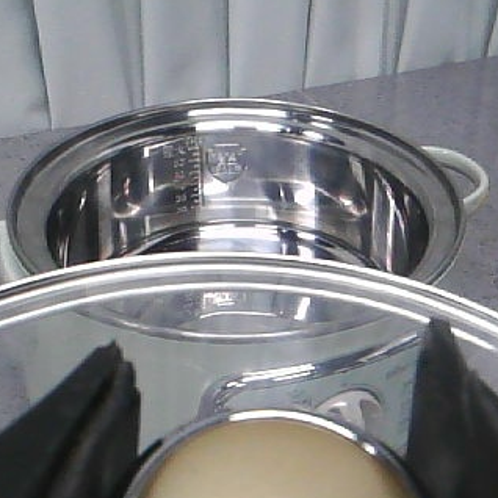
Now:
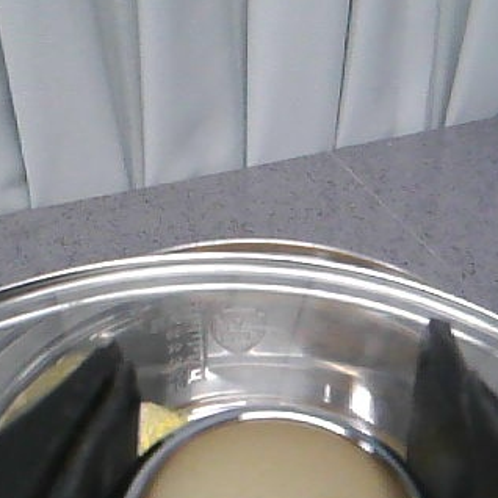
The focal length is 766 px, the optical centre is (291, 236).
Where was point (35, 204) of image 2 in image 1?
[54, 125]
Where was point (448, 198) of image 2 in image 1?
[398, 121]
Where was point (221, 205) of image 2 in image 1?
hidden
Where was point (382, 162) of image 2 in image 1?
[344, 96]
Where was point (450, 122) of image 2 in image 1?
[401, 69]
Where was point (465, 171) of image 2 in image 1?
[413, 103]
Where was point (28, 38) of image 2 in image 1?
out of view
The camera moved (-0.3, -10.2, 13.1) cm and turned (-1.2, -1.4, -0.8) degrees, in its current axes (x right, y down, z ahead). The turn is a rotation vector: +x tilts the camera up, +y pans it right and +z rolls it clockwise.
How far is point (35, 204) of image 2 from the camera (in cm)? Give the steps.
Same point in image 1: (54, 125)
Lens distortion: small
With the camera's turn undone = (54, 125) rotated by (1.2, 1.4, 0.8) degrees = (75, 106)
Shift in y = 106 − 204 = -98 px
Pixels from centre = 106 − 236 = -130 px
Depth = (focal length × move down − pixels from centre × move ahead) ÷ shift = (766 × (-10.2) − (-130) × 13.1) ÷ (-98) = (-7813.2 − (-1703)) ÷ (-98) = -6110.2 ÷ (-98) = 62.3 cm
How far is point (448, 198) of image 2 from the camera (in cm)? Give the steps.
Same point in image 1: (398, 121)
Lens distortion: small
With the camera's turn undone = (398, 121) rotated by (1.2, 1.4, 0.8) degrees = (419, 106)
Shift in y = 106 − 198 = -92 px
Pixels from centre = 106 − 236 = -130 px
Depth = (focal length × move down − pixels from centre × move ahead) ÷ shift = (766 × (-10.2) − (-130) × 13.1) ÷ (-92) = (-7813.2 − (-1703)) ÷ (-92) = -6110.2 ÷ (-92) = 66.4 cm
